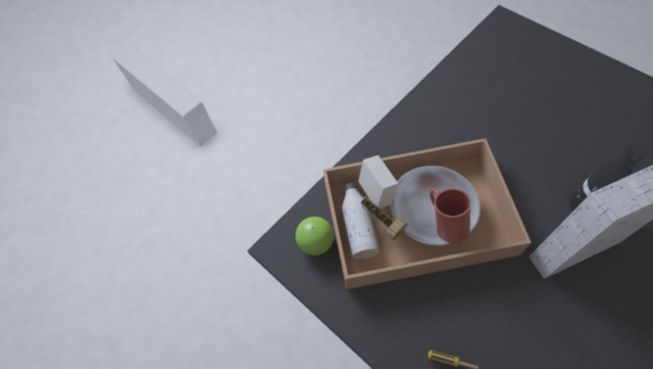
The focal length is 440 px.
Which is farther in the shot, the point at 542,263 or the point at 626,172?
the point at 542,263

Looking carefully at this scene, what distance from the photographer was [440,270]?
0.942 m

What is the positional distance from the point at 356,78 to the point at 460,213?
1.558 m

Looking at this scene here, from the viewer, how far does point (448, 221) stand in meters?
0.856

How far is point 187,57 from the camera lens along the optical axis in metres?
2.525

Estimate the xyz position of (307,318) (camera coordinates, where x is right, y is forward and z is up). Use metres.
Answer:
(-0.076, 1.765, -0.539)

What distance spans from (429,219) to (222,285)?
114.4 centimetres

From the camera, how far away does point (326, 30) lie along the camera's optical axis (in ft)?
8.360

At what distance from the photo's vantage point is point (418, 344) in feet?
2.877

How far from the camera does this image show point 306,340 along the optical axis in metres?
1.726

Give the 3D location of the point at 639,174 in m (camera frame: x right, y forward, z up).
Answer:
(0.495, 0.697, 0.016)

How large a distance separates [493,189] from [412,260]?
252mm

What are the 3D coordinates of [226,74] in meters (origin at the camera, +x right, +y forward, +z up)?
(-0.552, 2.436, 0.607)

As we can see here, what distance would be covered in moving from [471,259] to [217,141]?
1606 mm

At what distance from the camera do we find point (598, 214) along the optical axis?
690 millimetres

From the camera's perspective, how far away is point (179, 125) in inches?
86.60

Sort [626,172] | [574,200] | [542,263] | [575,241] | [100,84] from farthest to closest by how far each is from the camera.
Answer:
[100,84] > [574,200] > [542,263] > [626,172] > [575,241]

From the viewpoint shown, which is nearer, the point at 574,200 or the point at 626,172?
the point at 626,172

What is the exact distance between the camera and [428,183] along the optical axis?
102.8cm

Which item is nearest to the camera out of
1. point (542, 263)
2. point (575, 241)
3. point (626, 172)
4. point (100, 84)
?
point (575, 241)

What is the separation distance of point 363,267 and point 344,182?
0.215 metres

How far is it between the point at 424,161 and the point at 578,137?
1.292ft

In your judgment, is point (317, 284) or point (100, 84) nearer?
point (317, 284)
